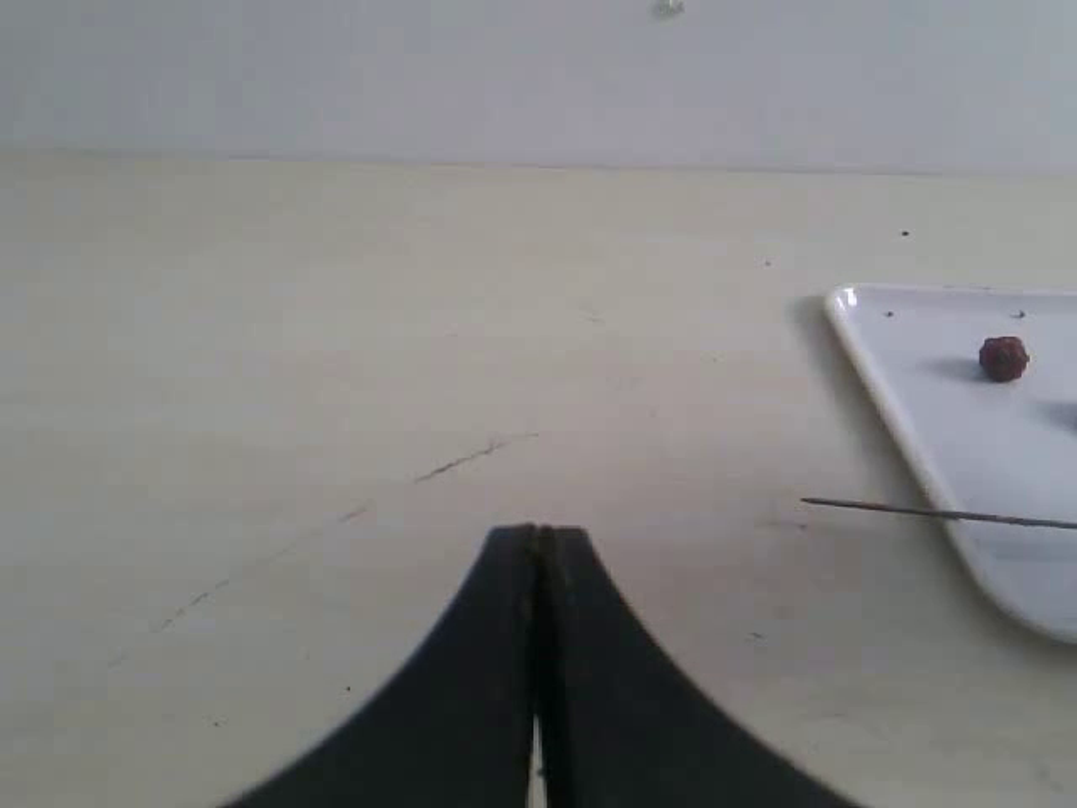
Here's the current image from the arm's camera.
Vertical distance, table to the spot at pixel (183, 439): 0.0 in.
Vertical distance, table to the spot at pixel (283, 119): 1.2 in.
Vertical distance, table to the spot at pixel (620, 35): 4.1 in.
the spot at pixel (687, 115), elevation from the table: 1.7 in.
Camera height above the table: 10.2 in.
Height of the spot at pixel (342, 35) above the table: 3.8 in.
